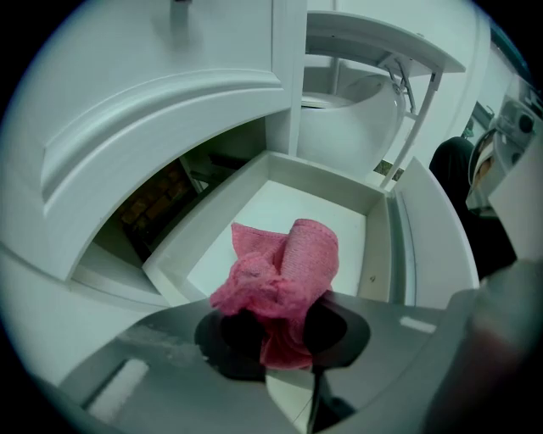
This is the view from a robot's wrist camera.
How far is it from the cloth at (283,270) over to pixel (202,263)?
0.135 metres.

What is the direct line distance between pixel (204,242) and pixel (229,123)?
0.143 metres.

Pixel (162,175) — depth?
0.383 metres.

